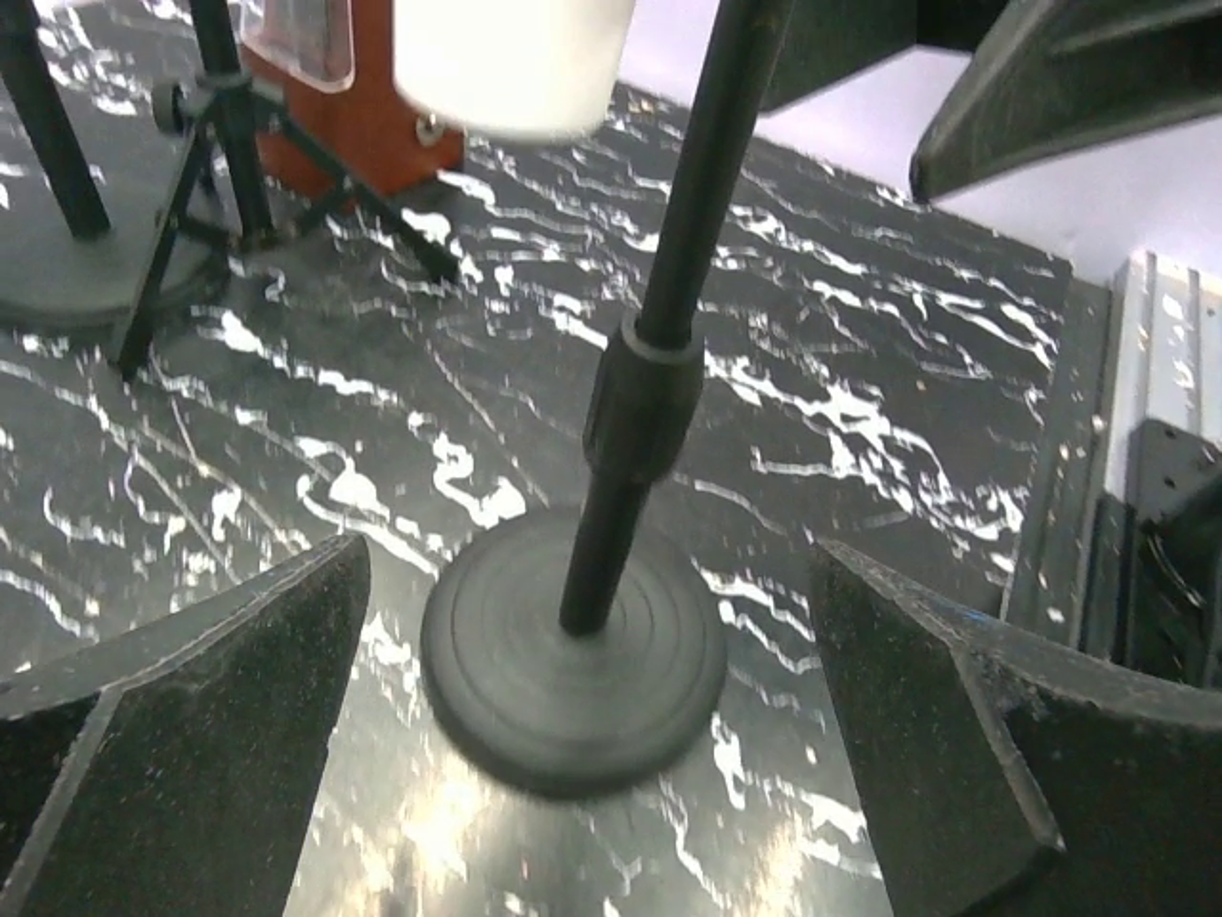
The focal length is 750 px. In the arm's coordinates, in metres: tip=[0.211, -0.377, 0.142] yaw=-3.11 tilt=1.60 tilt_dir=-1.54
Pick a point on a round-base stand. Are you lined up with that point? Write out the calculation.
Round-base stand: pixel (566, 717)
Spot straight below the gripper: (532, 768)
Gap right in the picture ≈ 0.010 m
Gap up in the picture ≈ 0.015 m
Picture right, in the arm's axes = (cos(yaw), sin(yaw)) = (cos(-3.11), sin(-3.11)) = (-1.000, -0.032)
Picture up, in the arm's axes = (-sin(yaw), cos(yaw)) = (0.032, -1.000)
Move = gap right · picture right + gap up · picture up = 0.010 · (-1.000, -0.032) + 0.015 · (0.032, -1.000) = (-0.010, -0.015) m
New position = tip + move = (0.211, -0.377) + (-0.010, -0.015) = (0.201, -0.392) m
Distance to move = √((-0.010)² + (-0.015)²) = 0.018 m
Lined up (within 0.02 m)? 0.018 < 0.02, so yes
